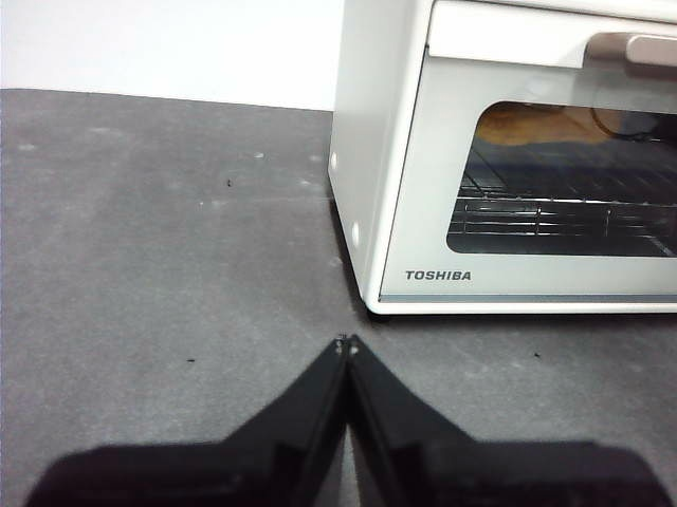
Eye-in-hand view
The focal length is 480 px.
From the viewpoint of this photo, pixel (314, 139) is 602 mm away.
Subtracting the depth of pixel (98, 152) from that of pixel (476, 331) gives -177 mm.
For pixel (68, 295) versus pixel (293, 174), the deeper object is pixel (293, 174).
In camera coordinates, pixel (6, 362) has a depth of 258 mm.
